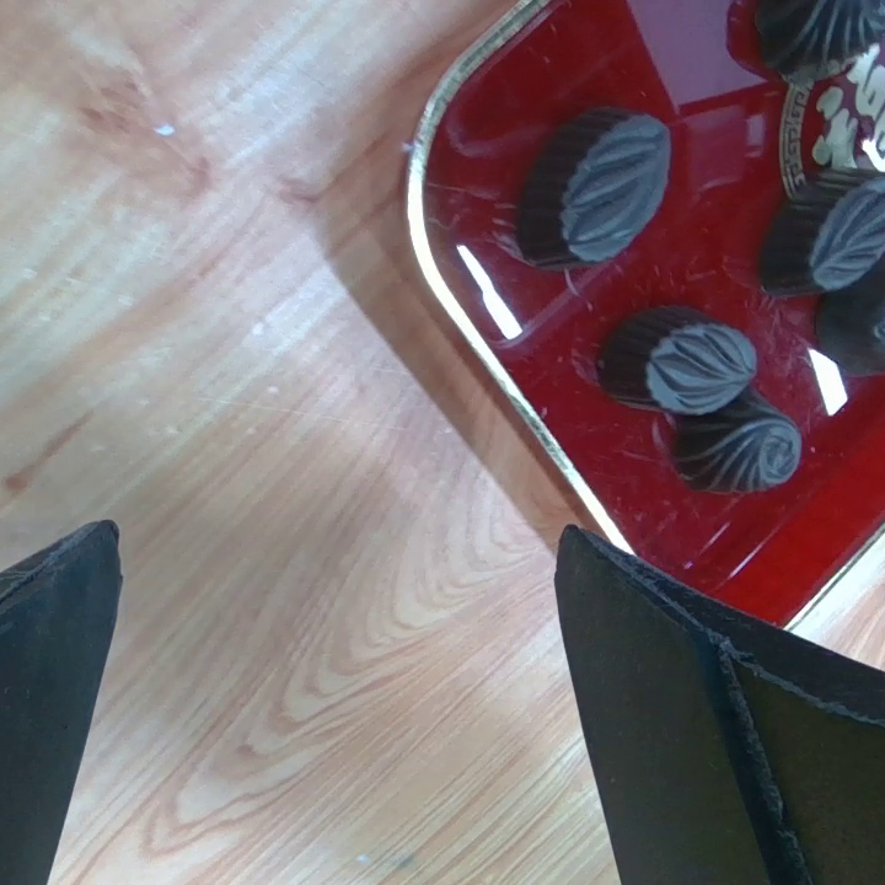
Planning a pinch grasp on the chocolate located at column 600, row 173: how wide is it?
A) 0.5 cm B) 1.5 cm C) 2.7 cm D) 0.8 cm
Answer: C
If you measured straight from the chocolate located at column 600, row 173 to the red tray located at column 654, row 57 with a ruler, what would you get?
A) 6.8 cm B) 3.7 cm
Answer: B
